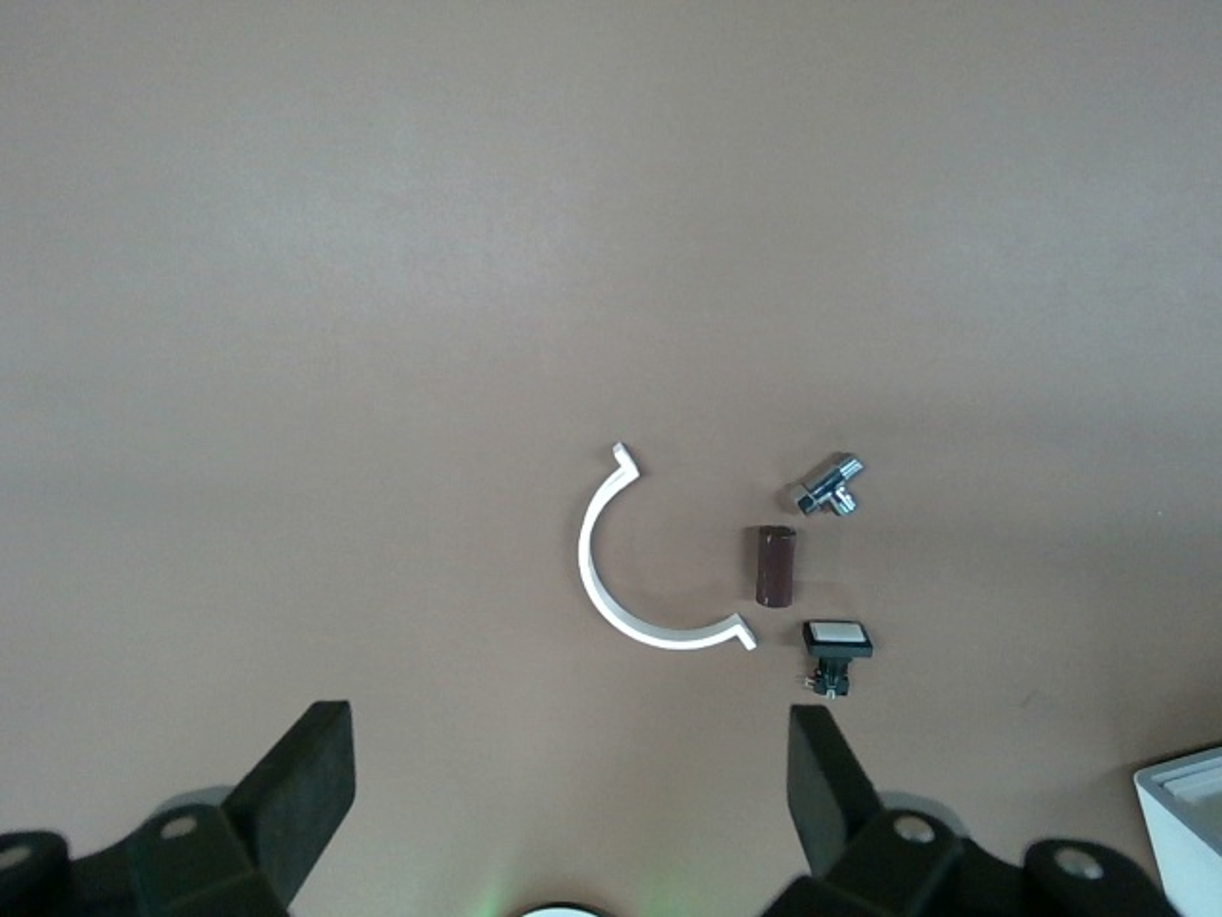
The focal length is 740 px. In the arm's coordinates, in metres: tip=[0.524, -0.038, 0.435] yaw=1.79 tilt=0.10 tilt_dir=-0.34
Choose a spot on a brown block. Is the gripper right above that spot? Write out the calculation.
Brown block: pixel (770, 564)
Where the gripper would land: (633, 449)
Gap right in the picture ≈ 0.109 m
Gap up in the picture ≈ -0.092 m
Picture right, in the arm's axes = (cos(yaw), sin(yaw)) = (cos(1.79), sin(1.79)) = (-0.217, 0.976)
Picture up, in the arm's axes = (-sin(yaw), cos(yaw)) = (-0.976, -0.217)
Move = gap right * picture right + gap up * picture up = 0.109 * (-0.217, 0.976) + (-0.092) * (-0.976, -0.217) = (0.066, 0.126) m
Target = tip + move = (0.524, -0.038) + (0.066, 0.126) = (0.590, 0.088) m
Length of the move = sqrt(0.066^2 + 0.126^2) = 0.142 m
Lined up (within 0.02 m)? 0.142 >= 0.02, so no
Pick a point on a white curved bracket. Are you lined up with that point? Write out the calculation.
White curved bracket: pixel (598, 591)
Where the gripper would land: (633, 449)
Gap right in the picture ≈ -0.030 m
Gap up in the picture ≈ -0.114 m
Picture right, in the arm's axes = (cos(yaw), sin(yaw)) = (cos(1.79), sin(1.79)) = (-0.217, 0.976)
Picture up, in the arm's axes = (-sin(yaw), cos(yaw)) = (-0.976, -0.217)
Move = gap right * picture right + gap up * picture up = -0.030 * (-0.217, 0.976) + (-0.114) * (-0.976, -0.217) = (0.118, -0.005) m
Target = tip + move = (0.524, -0.038) + (0.118, -0.005) = (0.642, -0.043) m
Length of the move = sqrt(0.118^2 + (-0.005)^2) = 0.118 m
Lined up (within 0.02 m)? 0.118 >= 0.02, so no
